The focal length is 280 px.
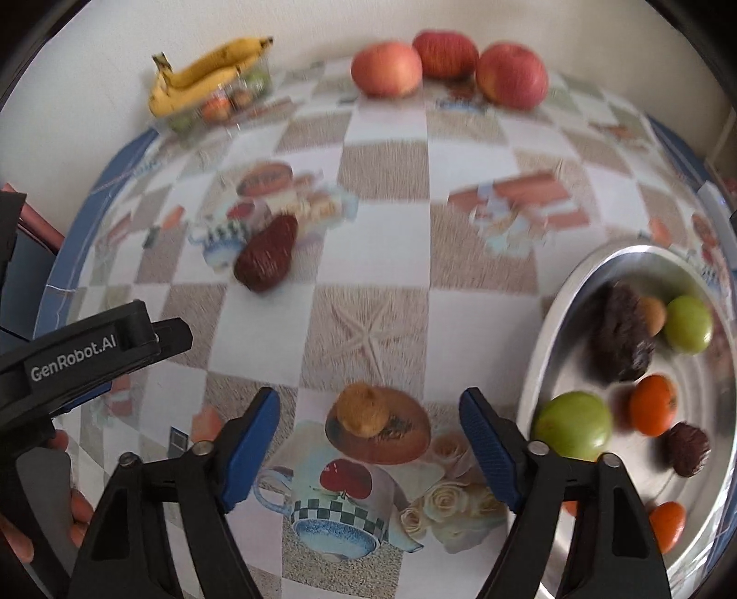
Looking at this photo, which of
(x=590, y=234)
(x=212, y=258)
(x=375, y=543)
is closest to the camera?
(x=375, y=543)

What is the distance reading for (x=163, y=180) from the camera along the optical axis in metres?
0.245

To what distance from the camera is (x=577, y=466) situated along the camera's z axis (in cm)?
6.0

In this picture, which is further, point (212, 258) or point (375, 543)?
point (212, 258)

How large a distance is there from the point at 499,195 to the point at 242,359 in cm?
19.4

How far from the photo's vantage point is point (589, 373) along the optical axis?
120 mm

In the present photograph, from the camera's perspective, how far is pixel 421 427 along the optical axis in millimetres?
130

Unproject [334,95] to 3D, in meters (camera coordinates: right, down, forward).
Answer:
(-0.037, -0.248, 0.244)

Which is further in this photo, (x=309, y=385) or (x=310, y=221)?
(x=310, y=221)

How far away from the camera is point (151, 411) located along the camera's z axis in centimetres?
15.4

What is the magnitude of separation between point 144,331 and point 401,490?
5.13 inches

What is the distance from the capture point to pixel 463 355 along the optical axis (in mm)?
139

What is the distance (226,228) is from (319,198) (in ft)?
0.254

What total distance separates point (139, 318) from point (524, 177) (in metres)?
0.230

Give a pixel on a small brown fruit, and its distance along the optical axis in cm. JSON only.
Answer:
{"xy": [362, 409], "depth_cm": 11.9}

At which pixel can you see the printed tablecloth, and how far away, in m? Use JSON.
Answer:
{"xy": [382, 221], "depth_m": 0.171}

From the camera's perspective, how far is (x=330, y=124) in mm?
212

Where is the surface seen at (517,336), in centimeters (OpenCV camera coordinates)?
(8.1, 1.1, 13.6)

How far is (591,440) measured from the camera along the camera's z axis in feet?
0.260
